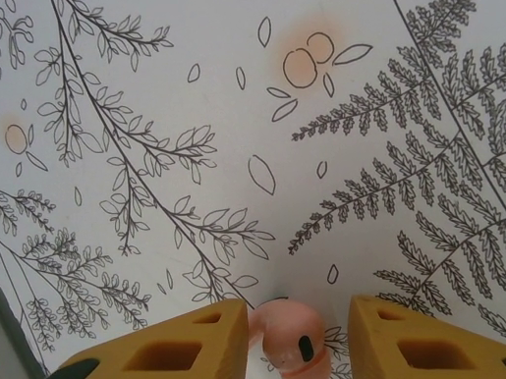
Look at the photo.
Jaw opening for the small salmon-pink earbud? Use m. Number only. 0.015
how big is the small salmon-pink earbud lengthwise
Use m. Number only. 0.023
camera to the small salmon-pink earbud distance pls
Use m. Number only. 0.086
